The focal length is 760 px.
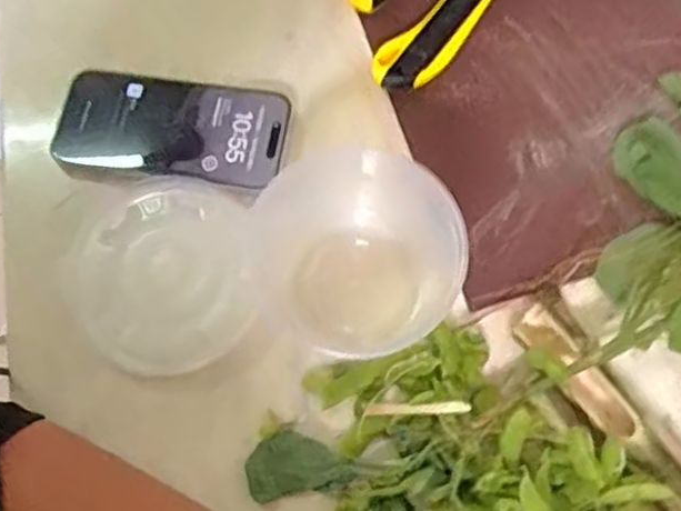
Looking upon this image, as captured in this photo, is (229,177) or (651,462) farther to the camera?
(229,177)

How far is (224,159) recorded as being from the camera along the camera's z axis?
18.82 inches

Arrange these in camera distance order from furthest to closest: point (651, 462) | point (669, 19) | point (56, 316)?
1. point (669, 19)
2. point (56, 316)
3. point (651, 462)

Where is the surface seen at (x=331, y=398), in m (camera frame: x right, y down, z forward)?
(-0.005, 0.082, 0.437)

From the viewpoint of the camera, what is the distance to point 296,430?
436 millimetres

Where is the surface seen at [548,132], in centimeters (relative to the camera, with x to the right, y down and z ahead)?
(13.5, -8.0, 49.7)

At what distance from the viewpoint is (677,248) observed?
17.62 inches

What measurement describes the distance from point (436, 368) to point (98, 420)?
196 mm

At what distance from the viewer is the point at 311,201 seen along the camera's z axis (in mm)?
423

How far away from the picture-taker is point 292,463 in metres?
0.421

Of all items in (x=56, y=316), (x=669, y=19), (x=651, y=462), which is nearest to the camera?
(x=651, y=462)

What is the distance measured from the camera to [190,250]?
0.459 metres

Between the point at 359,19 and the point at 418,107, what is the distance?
79mm

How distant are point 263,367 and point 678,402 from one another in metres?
0.239

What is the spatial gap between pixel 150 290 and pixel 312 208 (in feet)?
0.368

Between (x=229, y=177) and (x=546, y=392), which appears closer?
(x=546, y=392)

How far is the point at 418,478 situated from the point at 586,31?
1.042ft

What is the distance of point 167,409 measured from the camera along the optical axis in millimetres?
437

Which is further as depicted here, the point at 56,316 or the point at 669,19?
the point at 669,19

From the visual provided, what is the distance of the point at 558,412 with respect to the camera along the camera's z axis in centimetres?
42.3

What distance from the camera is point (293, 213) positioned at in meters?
0.428

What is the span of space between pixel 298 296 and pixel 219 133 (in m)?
0.121

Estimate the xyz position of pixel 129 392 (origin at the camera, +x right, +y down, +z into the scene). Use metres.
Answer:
(-0.122, 0.079, 0.438)
